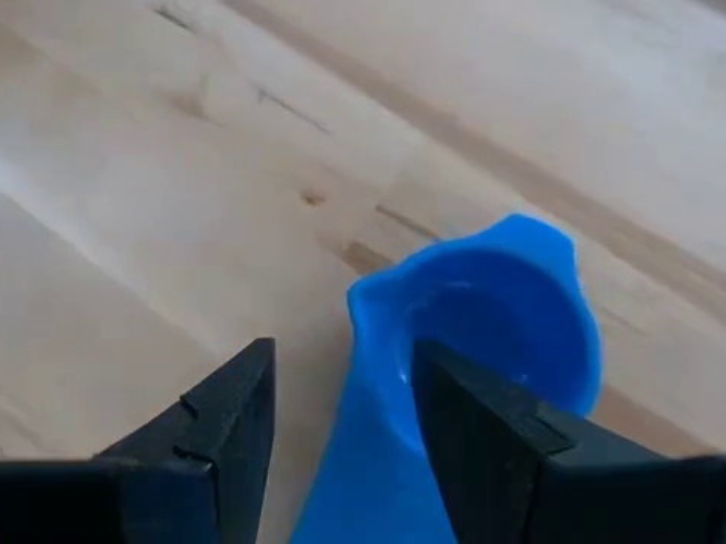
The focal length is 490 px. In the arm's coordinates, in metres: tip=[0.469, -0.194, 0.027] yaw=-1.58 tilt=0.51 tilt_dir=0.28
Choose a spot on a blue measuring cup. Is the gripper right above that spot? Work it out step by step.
Blue measuring cup: at (498, 325)
Where the gripper would land: (353, 354)
Error right in the image ~ 0.038 m
Error up in the image ~ 0.007 m
Image right, in the arm's axes = (cos(yaw), sin(yaw)) = (cos(-1.58), sin(-1.58)) = (-0.009, -1.000)
Image up, in the arm's axes = (-sin(yaw), cos(yaw)) = (1.000, -0.009)
Move = error right * image right + error up * image up = 0.038 * (-0.009, -1.000) + 0.007 * (1.000, -0.009) = (0.007, -0.038) m
Target = tip + move = (0.469, -0.194) + (0.007, -0.038) = (0.476, -0.232) m
Length of the move = sqrt(0.007**2 + (-0.038)**2) = 0.039 m
Lined up (within 0.02 m)? 0.039 >= 0.02, so no
